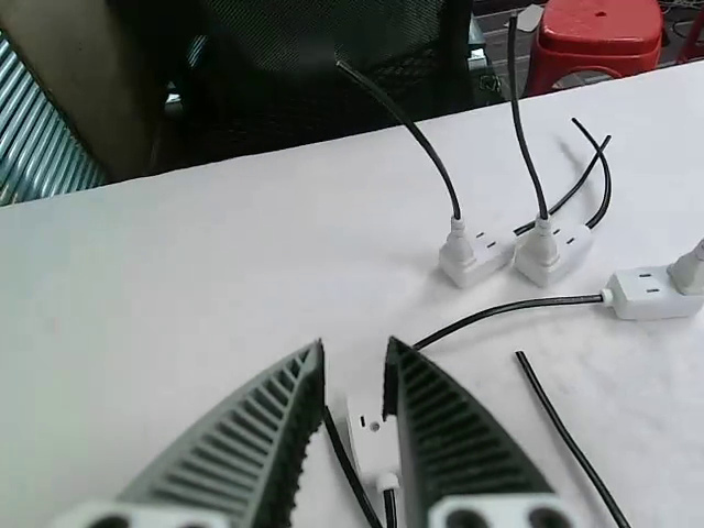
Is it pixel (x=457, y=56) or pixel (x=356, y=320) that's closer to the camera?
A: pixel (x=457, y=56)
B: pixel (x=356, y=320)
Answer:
B
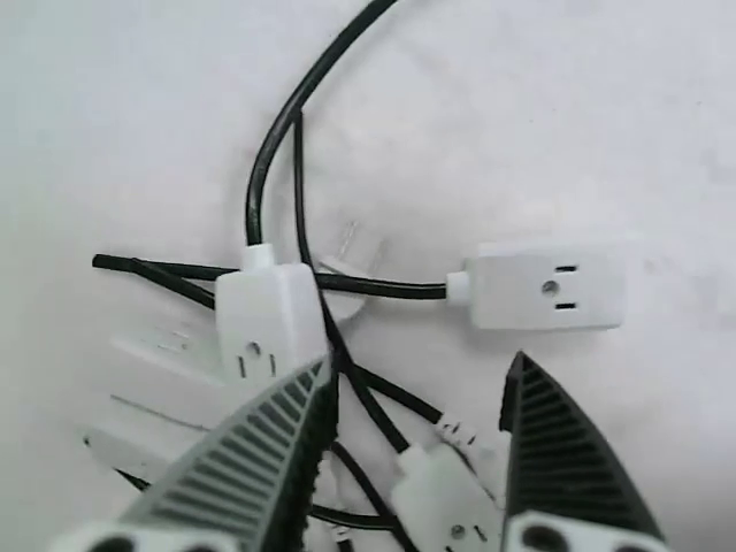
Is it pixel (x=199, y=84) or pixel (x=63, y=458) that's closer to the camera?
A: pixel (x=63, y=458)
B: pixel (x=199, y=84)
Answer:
B
